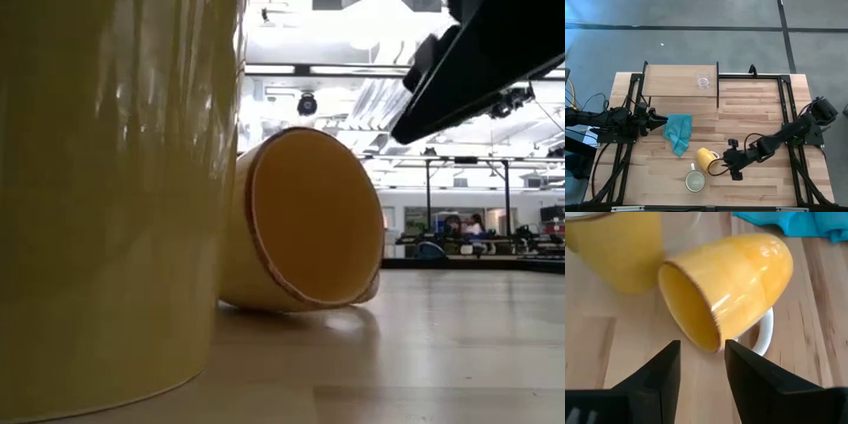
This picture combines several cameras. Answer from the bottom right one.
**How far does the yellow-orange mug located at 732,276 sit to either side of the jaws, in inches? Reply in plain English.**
The lateral offset of the yellow-orange mug located at 732,276 from the gripper fingertips is 0.8in to the right.

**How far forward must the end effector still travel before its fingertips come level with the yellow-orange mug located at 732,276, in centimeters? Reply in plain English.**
The approach depth from the fingertips to the yellow-orange mug located at 732,276 is about 4.3cm.

